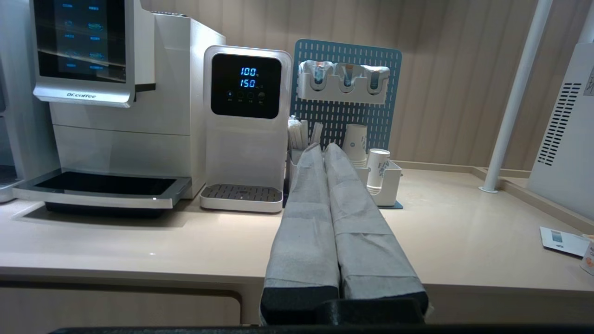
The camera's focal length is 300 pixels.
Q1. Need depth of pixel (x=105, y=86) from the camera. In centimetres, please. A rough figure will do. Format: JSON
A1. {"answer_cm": 52}

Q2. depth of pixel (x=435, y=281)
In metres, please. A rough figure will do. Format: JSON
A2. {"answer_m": 0.51}

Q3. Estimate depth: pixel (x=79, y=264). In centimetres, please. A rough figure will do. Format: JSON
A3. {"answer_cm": 47}

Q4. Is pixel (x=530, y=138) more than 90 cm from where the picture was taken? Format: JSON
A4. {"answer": true}

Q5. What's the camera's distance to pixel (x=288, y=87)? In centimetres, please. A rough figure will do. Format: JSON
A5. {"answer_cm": 65}

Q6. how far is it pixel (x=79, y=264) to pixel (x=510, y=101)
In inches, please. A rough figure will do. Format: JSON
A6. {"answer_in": 45}

